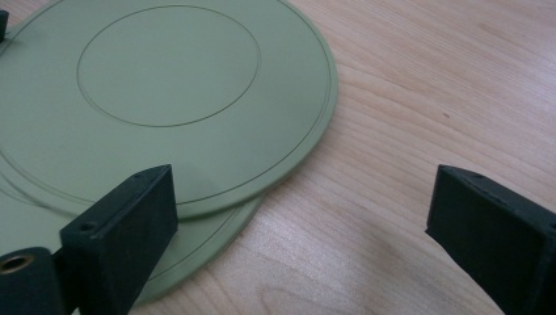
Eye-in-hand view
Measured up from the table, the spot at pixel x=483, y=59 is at 0 mm.
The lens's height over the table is 113 mm.
